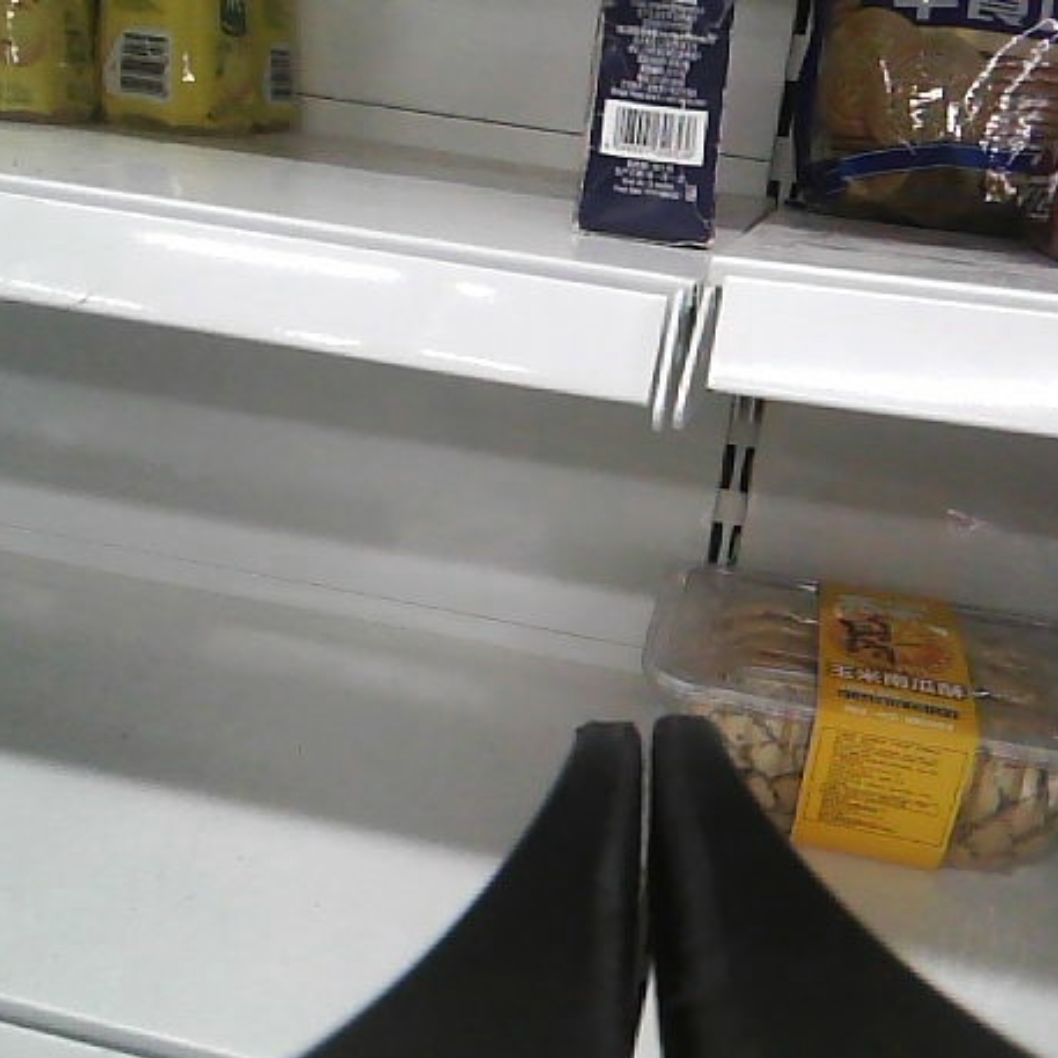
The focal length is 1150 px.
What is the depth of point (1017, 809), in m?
0.541
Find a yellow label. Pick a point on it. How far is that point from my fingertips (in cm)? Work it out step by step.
Where the fingertips would meet: pixel (639, 802), depth ≈ 12.0 cm
Yellow label: pixel (897, 739), depth ≈ 52.2 cm
Forward = object depth − fingertip depth = 52.2 − 12.0 = 40.2 cm
Right of the fingertips ≈ 11.7 cm
Down from the fingertips ≈ 7.1 cm
Total distance = √(forward² + right² + down²) = √(40.2² + 11.7² + 7.1²) = 42.5 cm
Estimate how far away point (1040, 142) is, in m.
0.483
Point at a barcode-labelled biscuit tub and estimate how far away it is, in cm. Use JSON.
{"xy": [737, 637], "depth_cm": 58.8}
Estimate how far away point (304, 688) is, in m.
0.660
